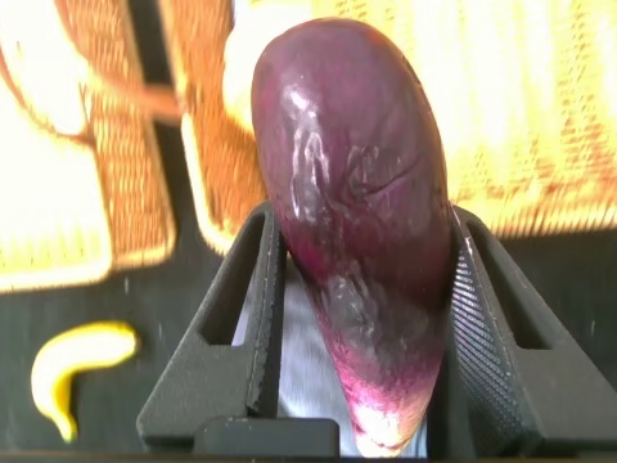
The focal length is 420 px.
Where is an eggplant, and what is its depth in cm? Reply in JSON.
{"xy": [350, 147], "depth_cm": 8.8}
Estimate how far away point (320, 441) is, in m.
0.063
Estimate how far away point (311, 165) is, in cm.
8.9
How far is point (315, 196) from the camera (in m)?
0.092
